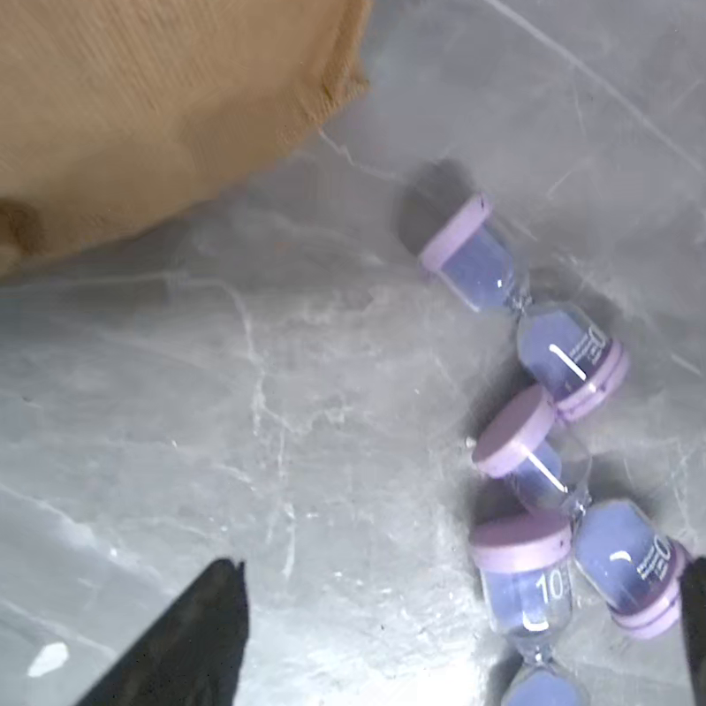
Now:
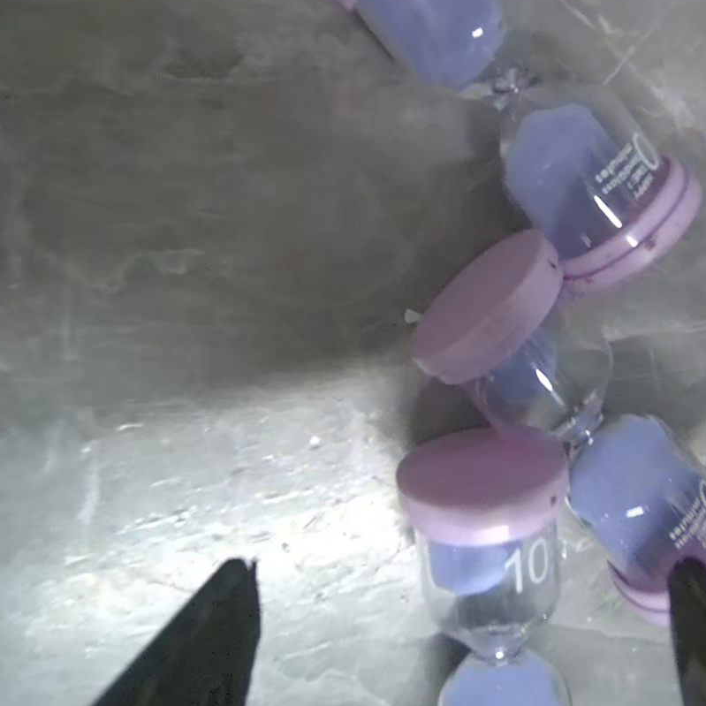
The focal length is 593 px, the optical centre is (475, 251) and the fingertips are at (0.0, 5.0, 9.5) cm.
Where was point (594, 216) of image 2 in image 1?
[571, 374]
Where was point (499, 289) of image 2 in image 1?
[521, 418]
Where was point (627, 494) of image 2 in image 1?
[610, 546]
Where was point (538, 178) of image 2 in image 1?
[538, 354]
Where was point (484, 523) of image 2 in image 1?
[521, 556]
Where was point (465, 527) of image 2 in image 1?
[509, 559]
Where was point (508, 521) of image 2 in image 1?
[535, 554]
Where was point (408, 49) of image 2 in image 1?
[463, 291]
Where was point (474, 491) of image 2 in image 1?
[514, 538]
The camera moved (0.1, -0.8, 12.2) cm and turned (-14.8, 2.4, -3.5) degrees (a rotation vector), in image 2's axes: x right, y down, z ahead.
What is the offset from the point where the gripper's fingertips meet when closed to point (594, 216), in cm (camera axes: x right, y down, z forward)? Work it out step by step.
Match in image 1: (571, 374)
Lens distortion: small
With the camera's turn undone = (571, 374) rotated by (14.8, -2.4, 3.5) degrees = (541, 224)
Shift in x = 541 − 594 = -53 px
Pixels from centre = 541 − 475 = 66 px
Depth = (focal length × move right − pixels from centre × move ahead) / shift = (593 × 0.1 − 66 × 12.2) / (-53) = (59.3 − 805.2) / (-53) = -745.9 / (-53) = 14.1 cm
Right of the camera = (x − centre x) × depth / focal length = (594 − 475) × 14.1 / 593 = 2.8 cm
Down from the camera = (y − centre y) × depth / focal length = (216 − 251) × 14.1 / 593 = -0.8 cm
From the fingertips = (right, down, depth) − fingertips = (2.8, -0.8, 14.1) − (0.0, 5.0, 9.5) = (2.8, -5.8, 4.6) cm
If I closed now, would that point be between the fingertips? no
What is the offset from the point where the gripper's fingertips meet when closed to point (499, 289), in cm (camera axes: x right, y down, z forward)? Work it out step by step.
Match in image 1: (521, 418)
Lens distortion: small, but non-square pixels can throw off triangulation
Estimated depth ≈ 13.7 cm
Right of the camera = (x − centre x) × depth / focal length = (499 − 475) × 13.7 / 593 = 0.6 cm
Down from the camera = (y − centre y) × depth / focal length = (289 − 251) × 13.7 / 593 = 0.9 cm
From the fingertips = (right, down, depth) − fingertips = (0.6, 0.9, 13.7) − (0.0, 5.0, 9.5) = (0.6, -4.1, 4.2) cm
If I closed now, would that point be between the fingertips? no
